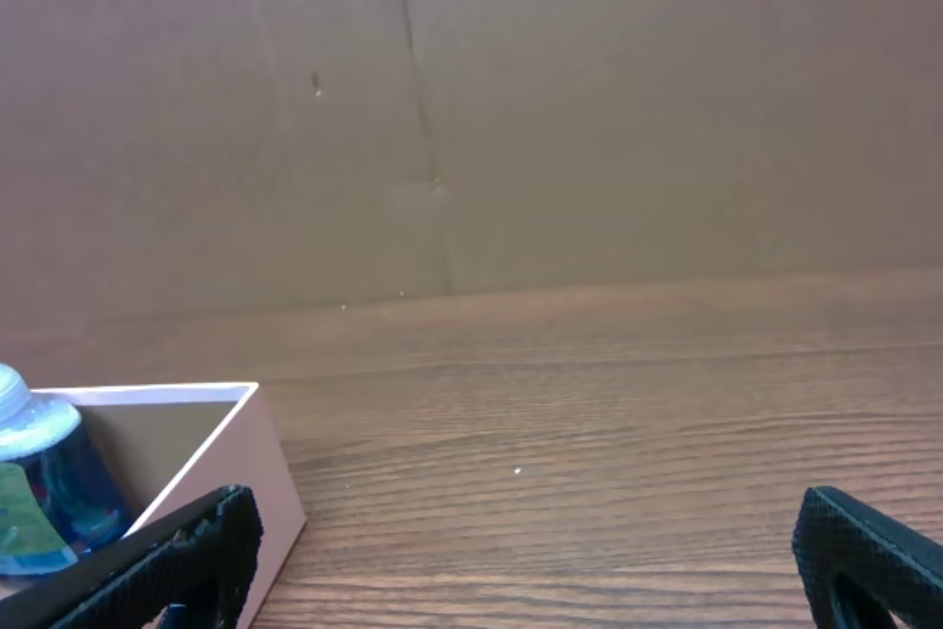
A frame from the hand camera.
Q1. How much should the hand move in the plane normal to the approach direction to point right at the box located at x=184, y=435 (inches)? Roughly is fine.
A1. 8 left, 5 down

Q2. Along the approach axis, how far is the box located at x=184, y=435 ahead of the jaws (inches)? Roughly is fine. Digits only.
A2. 8

